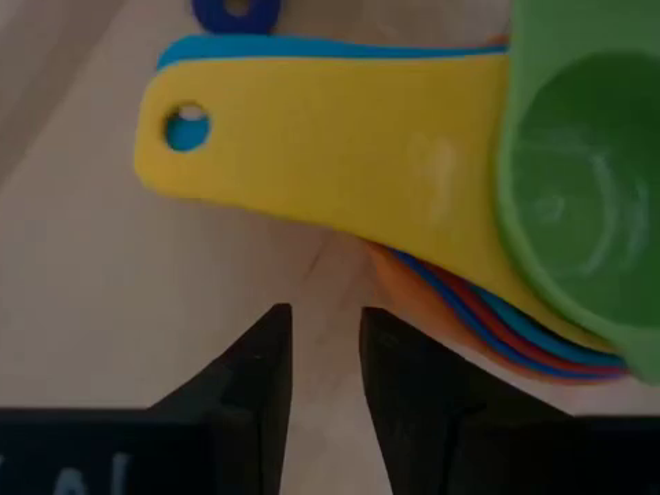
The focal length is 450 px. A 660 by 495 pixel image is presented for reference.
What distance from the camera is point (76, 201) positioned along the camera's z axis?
0.132 metres

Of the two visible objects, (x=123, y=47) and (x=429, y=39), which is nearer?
(x=123, y=47)

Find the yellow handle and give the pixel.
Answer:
(329, 138)

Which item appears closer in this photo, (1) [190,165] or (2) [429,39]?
(1) [190,165]

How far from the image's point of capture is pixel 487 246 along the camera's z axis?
0.082 meters

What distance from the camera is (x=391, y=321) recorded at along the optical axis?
0.320ft

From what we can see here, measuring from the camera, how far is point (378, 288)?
15.1 centimetres

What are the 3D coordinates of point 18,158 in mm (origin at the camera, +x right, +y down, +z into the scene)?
(-96, -27, 129)

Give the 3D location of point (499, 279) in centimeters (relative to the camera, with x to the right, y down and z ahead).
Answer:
(3.1, 0.6, 8.4)

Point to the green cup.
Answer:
(605, 206)

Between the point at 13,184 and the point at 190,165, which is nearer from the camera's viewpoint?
the point at 190,165

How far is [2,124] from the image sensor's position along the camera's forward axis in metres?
0.129

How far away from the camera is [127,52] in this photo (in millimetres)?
139

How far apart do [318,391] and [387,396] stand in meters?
0.062

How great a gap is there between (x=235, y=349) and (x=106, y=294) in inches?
2.98

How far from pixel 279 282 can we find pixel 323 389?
3.8 centimetres

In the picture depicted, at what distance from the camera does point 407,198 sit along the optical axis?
80 millimetres

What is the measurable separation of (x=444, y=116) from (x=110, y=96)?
0.360ft

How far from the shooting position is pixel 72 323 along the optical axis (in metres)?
0.129
